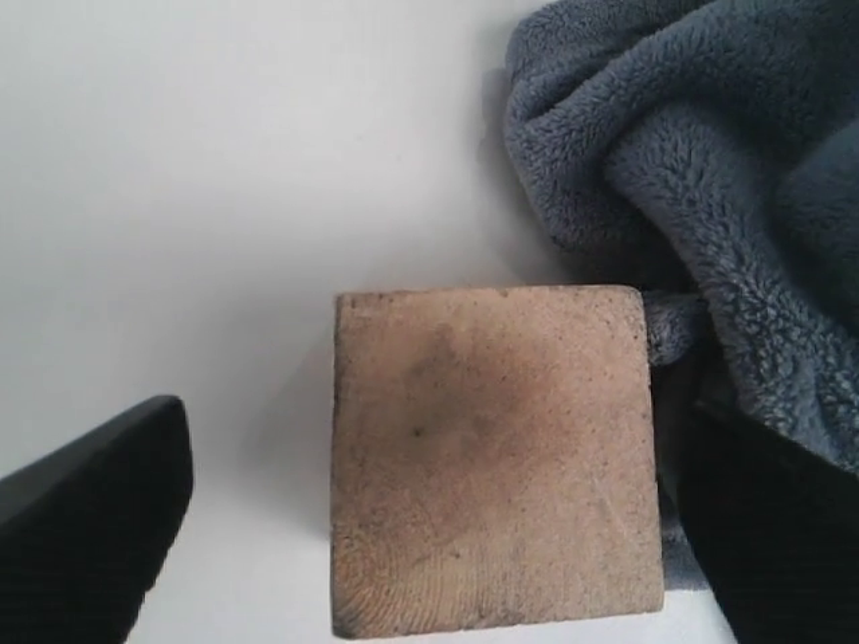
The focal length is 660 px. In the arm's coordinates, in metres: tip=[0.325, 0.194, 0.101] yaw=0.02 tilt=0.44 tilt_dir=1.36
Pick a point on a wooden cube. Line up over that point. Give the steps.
Wooden cube: at (493, 479)
Going straight down, the gripper lands at: (416, 450)
Error right in the picture: about 0.019 m
Error up in the picture: about -0.007 m
Picture right, in the arm's axes = (cos(yaw), sin(yaw)) = (cos(0.02), sin(0.02)) = (1.000, 0.020)
Picture up, in the arm's axes = (-sin(yaw), cos(yaw)) = (-0.020, 1.000)
Move = error right * picture right + error up * picture up = 0.019 * (1.000, 0.020) + (-0.007) * (-0.020, 1.000) = (0.019, -0.007) m
Target = tip + move = (0.325, 0.194) + (0.019, -0.007) = (0.344, 0.187) m
Length of the move = sqrt(0.019^2 + (-0.007)^2) = 0.02025 m
Already lined up (within 0.02 m)? 0.02025 >= 0.02, so no
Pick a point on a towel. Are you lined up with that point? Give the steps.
Towel: at (681, 133)
Going straight down, the gripper lands at: (416, 450)
Error right in the picture: about 0.084 m
Error up in the picture: about 0.089 m
Picture right, in the arm's axes = (cos(yaw), sin(yaw)) = (cos(0.02), sin(0.02)) = (1.000, 0.020)
Picture up, in the arm's axes = (-sin(yaw), cos(yaw)) = (-0.020, 1.000)
Move = error right * picture right + error up * picture up = 0.084 * (1.000, 0.020) + 0.089 * (-0.020, 1.000) = (0.082, 0.091) m
Target = tip + move = (0.325, 0.194) + (0.082, 0.091) = (0.407, 0.285) m
Length of the move = sqrt(0.082^2 + 0.091^2) = 0.122 m
Lined up (within 0.02 m)? 0.122 >= 0.02, so no
